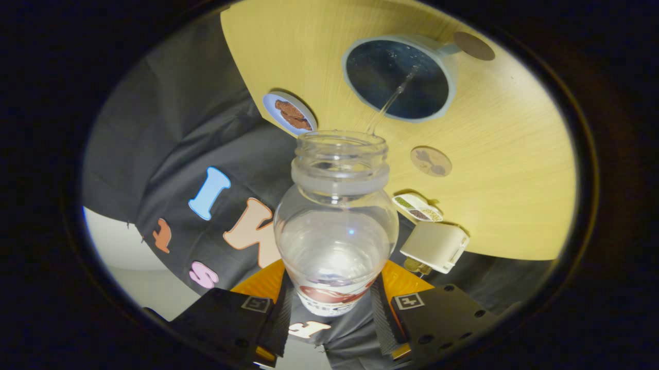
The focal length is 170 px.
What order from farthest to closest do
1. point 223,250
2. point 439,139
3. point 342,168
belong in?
point 223,250 → point 439,139 → point 342,168

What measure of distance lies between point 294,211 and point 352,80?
0.455 feet

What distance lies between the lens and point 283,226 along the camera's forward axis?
80mm

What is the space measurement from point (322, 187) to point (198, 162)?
966mm

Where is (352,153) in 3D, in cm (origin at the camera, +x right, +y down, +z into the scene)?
(0.7, -1.7, 6.4)

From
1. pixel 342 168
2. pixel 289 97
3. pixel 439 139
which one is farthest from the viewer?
pixel 289 97

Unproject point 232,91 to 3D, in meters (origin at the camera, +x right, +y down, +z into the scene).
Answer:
(-0.588, -0.672, 0.675)

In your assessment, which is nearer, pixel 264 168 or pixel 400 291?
pixel 400 291

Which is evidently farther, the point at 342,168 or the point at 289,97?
the point at 289,97

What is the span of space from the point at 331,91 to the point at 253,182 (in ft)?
2.001

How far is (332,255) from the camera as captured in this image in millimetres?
72

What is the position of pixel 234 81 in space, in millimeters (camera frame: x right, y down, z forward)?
(-563, -716, 619)

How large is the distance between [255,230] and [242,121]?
0.634 m

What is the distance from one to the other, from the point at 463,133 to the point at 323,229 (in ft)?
0.800

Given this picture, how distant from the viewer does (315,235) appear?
7.3 centimetres

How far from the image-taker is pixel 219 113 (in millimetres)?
688

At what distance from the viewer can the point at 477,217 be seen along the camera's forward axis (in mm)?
342

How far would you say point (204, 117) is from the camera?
661 mm

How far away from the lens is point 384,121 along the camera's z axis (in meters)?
0.273

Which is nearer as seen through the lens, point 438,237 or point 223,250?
point 438,237

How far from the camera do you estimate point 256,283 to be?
0.086 meters

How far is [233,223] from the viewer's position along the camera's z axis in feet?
2.301

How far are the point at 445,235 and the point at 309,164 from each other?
0.496 metres
